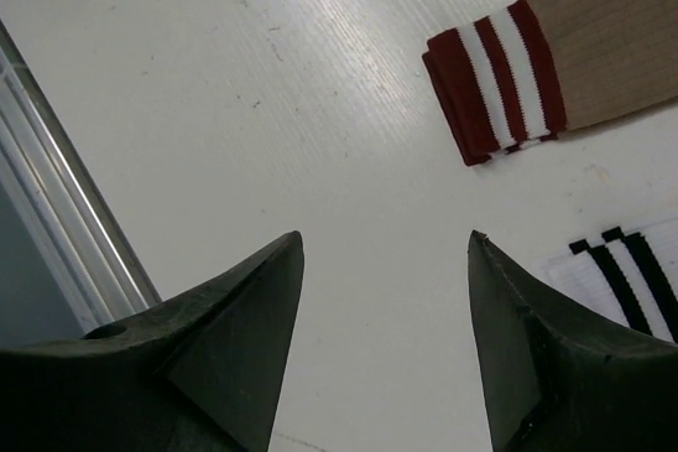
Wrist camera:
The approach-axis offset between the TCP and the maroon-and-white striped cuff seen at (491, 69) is 134 mm.
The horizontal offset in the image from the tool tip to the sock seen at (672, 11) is 132 mm right.
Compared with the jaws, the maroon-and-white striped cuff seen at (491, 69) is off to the right.
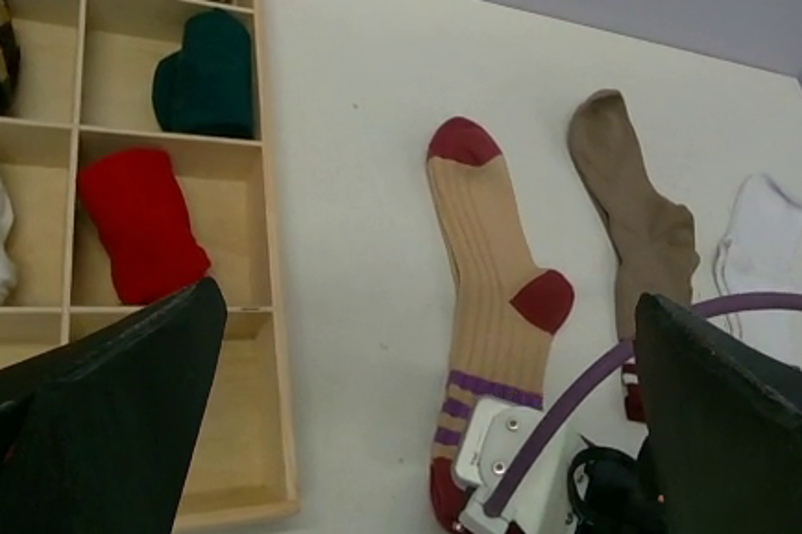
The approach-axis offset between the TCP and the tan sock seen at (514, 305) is 216 mm.
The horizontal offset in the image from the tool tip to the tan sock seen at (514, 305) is 47 mm right.
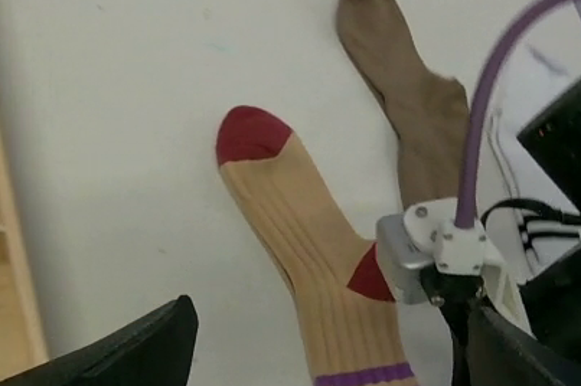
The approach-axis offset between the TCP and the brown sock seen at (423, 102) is 363 mm.
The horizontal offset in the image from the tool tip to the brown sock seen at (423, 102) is 67 mm right.
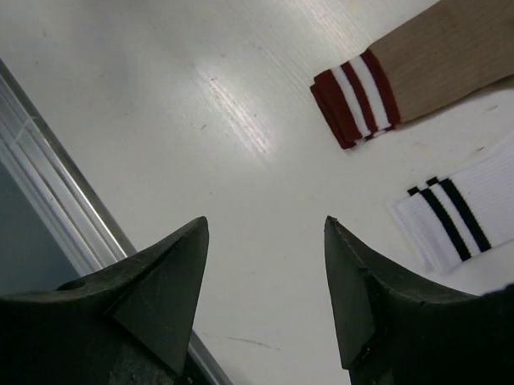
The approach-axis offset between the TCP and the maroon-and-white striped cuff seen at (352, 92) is 180 mm.
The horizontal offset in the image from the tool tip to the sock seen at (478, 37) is 168 mm right.
